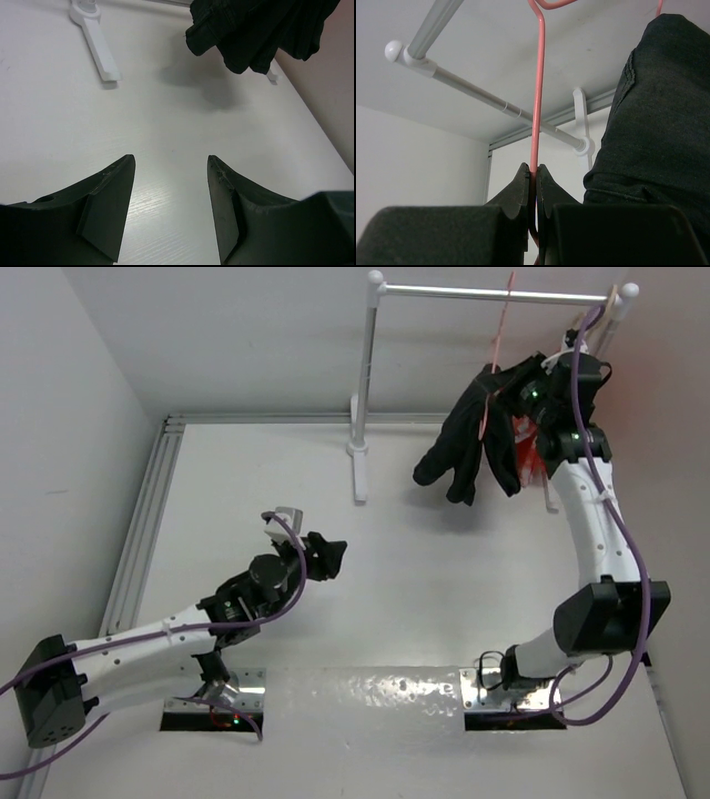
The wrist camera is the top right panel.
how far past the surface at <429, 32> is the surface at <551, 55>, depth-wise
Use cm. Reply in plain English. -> The extra depth of the surface at <551, 55> over the surface at <429, 32> is 28.8 centimetres.
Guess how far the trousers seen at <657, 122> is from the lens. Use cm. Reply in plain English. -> The scene depth at the trousers seen at <657, 122> is 16.9 centimetres.
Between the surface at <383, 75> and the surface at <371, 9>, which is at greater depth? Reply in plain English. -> Comparing the surface at <371, 9> and the surface at <383, 75>, the more distant object is the surface at <383, 75>.
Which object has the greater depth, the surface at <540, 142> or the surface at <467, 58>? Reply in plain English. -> Of the pair the surface at <540, 142> and the surface at <467, 58>, the one farther out is the surface at <540, 142>.
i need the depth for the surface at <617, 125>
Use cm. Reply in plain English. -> The image puts the surface at <617, 125> at a depth of 18.0 centimetres.
